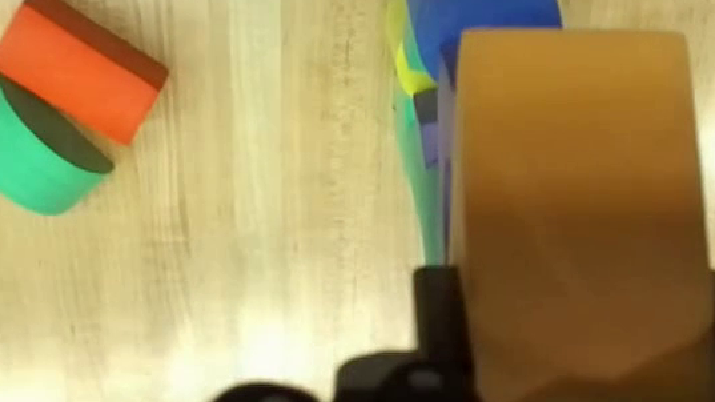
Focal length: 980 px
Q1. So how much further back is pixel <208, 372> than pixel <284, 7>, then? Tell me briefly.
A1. 8.7cm behind.

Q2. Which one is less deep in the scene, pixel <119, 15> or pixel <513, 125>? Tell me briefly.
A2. Pixel <513, 125>, I think.

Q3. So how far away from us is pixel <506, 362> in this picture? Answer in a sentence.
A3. I'd estimate 15.0cm.

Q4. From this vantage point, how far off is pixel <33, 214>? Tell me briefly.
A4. Estimated at 55.2cm.

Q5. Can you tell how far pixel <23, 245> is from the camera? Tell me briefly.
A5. Somewhere near 55.9cm.

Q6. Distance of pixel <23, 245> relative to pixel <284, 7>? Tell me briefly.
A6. roughly 20.2cm

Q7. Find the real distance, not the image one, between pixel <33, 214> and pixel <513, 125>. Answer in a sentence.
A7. That's roughly 43.6cm.

